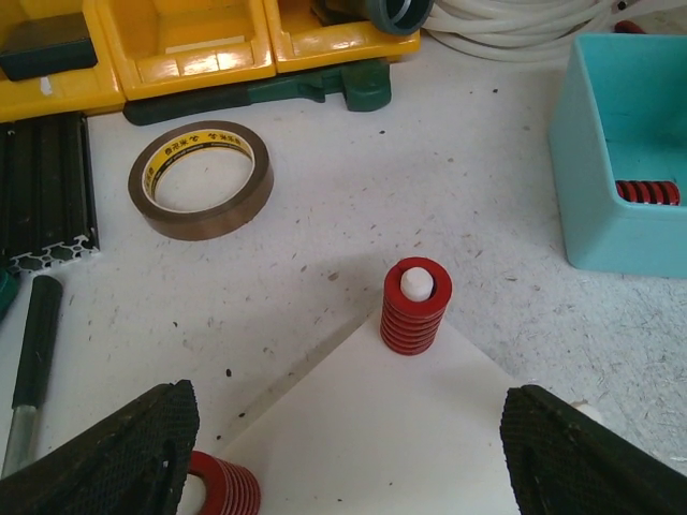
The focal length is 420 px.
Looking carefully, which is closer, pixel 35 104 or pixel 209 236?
pixel 209 236

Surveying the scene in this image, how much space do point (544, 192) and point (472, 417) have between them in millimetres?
168

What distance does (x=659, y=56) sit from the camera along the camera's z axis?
0.270 m

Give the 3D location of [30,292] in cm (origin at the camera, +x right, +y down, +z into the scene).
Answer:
(-20.8, 1.9, 26.9)

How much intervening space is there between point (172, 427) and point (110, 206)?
0.274 meters

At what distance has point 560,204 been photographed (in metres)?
0.280

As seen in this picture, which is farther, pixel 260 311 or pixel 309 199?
pixel 309 199

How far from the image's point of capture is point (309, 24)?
374 mm

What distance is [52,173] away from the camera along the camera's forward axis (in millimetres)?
299

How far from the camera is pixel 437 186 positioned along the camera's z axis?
29.9 centimetres

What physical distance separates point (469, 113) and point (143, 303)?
28.0 cm

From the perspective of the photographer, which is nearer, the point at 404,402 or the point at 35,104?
the point at 404,402

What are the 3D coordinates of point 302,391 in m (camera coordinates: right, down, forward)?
(-0.025, 0.066, 0.216)

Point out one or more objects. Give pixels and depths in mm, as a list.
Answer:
- white peg (417,282): 179 mm
- white plate (376,428): 211 mm

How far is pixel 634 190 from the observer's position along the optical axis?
0.810 feet

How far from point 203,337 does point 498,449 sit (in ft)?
0.564

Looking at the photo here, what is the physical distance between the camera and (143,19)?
0.382 m

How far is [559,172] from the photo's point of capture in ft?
0.940
